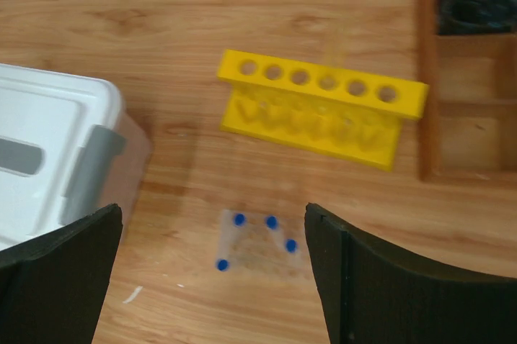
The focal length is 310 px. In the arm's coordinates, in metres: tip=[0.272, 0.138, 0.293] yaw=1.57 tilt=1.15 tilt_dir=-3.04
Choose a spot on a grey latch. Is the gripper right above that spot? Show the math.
Grey latch: at (105, 144)
Where the gripper would land: (266, 241)
Error right in the picture ≈ -0.149 m
Error up in the picture ≈ 0.092 m
Picture right, in the arm's axes = (cos(yaw), sin(yaw)) = (cos(1.57), sin(1.57)) = (0.001, 1.000)
Picture up, in the arm's axes = (-sin(yaw), cos(yaw)) = (-1.000, 0.001)
Move = error right × picture right + error up × picture up = -0.149 × (0.001, 1.000) + 0.092 × (-1.000, 0.001) = (-0.092, -0.149) m
Goal = tip + move = (0.272, 0.138) + (-0.092, -0.149) = (0.180, -0.011) m
Length of the move = √((-0.092)² + (-0.149)²) = 0.175 m
Lined up (within 0.02 m)? 0.175 ≥ 0.02, so no
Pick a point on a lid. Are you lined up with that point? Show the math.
Lid: at (12, 118)
Where the gripper would land: (266, 241)
Error right in the picture ≈ -0.267 m
Error up in the picture ≈ 0.130 m
Picture right, in the arm's axes = (cos(yaw), sin(yaw)) = (cos(1.57), sin(1.57)) = (0.001, 1.000)
Picture up, in the arm's axes = (-sin(yaw), cos(yaw)) = (-1.000, 0.001)
Move = error right × picture right + error up × picture up = -0.267 × (0.001, 1.000) + 0.130 × (-1.000, 0.001) = (-0.130, -0.267) m
Goal = tip + move = (0.272, 0.138) + (-0.130, -0.267) = (0.142, -0.129) m
Length of the move = √((-0.130)² + (-0.267)²) = 0.297 m
Lined up (within 0.02 m)? 0.297 ≥ 0.02, so no
